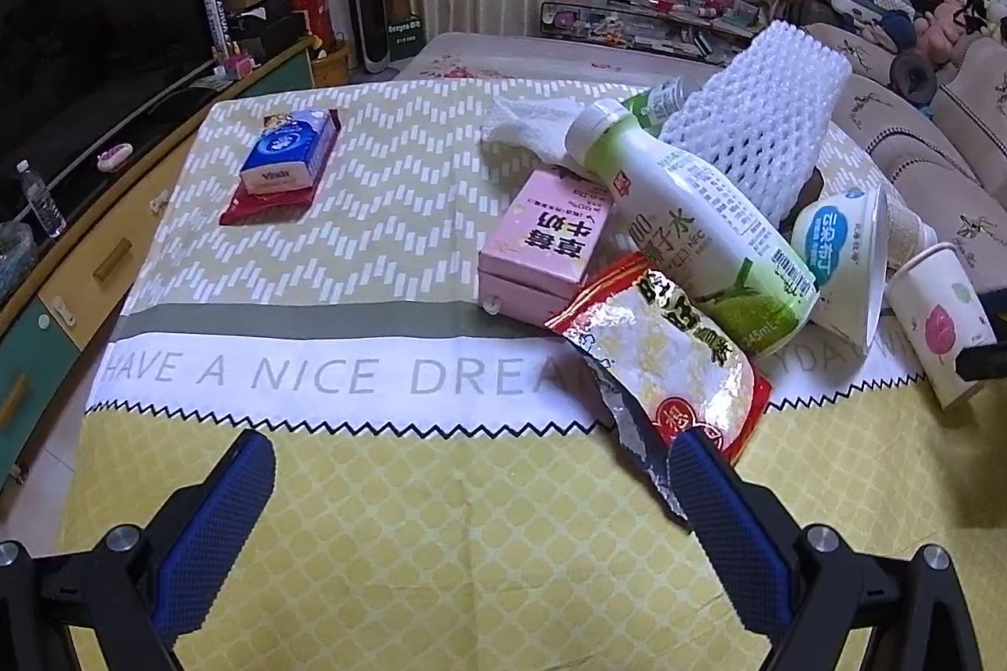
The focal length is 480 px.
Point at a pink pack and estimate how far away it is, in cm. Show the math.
Location: (532, 262)
Edge pixels: (495, 230), (589, 263)
Apparent size = √((589 − 495)² + (263 − 230)²) = 100 px
True size ≈ 4.7 cm
Depth = focal length × true size ÷ apparent size = 480 × 4.7 ÷ 100 = 22.6 cm
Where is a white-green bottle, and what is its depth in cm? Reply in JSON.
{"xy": [690, 216], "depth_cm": 19.6}
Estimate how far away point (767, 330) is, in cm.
18.5
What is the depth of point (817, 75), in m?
0.198
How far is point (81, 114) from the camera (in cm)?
108.3
